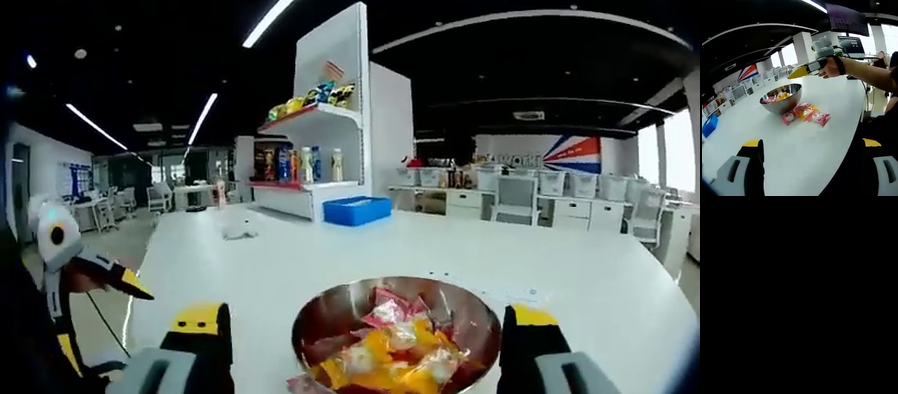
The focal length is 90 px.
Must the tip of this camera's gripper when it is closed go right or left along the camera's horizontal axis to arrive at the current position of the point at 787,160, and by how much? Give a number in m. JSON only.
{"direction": "left", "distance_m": 0.051}

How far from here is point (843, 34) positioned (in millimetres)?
3159

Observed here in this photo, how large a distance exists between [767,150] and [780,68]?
2.808m

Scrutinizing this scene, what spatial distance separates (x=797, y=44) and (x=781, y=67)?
222.7 cm

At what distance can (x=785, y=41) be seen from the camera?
4523 millimetres

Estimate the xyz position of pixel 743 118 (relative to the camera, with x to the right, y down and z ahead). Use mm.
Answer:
(-363, 125, 448)

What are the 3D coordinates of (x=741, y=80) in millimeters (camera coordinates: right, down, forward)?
(-5782, -1695, 6778)

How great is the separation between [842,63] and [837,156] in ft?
0.903

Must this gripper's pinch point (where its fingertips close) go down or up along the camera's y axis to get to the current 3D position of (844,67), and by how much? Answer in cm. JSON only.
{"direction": "up", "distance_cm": 15.9}

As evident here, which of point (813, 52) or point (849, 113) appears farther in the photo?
point (813, 52)

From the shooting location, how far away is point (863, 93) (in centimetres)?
33.0

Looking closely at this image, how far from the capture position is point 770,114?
0.407 meters

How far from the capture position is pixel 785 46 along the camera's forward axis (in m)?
5.185

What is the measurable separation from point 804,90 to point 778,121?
29.3 cm

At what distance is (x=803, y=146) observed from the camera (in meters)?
0.200

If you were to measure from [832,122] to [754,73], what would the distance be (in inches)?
307.07

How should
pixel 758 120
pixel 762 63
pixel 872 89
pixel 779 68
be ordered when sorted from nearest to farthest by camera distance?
1. pixel 758 120
2. pixel 872 89
3. pixel 779 68
4. pixel 762 63

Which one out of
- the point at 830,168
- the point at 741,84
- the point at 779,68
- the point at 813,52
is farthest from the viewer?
the point at 813,52

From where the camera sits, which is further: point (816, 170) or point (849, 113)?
point (849, 113)

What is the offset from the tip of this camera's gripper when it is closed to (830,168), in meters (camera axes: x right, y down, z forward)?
(0.041, 0.092, 0.002)

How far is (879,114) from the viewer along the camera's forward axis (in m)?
0.281

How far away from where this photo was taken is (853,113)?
247 mm

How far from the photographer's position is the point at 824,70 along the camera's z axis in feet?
1.008

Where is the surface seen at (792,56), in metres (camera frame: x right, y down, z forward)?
(-0.530, -2.656, 5.156)

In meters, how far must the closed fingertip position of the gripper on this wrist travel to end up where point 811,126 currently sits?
0.144

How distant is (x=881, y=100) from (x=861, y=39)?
3335mm

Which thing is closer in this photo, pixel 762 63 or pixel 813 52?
pixel 813 52
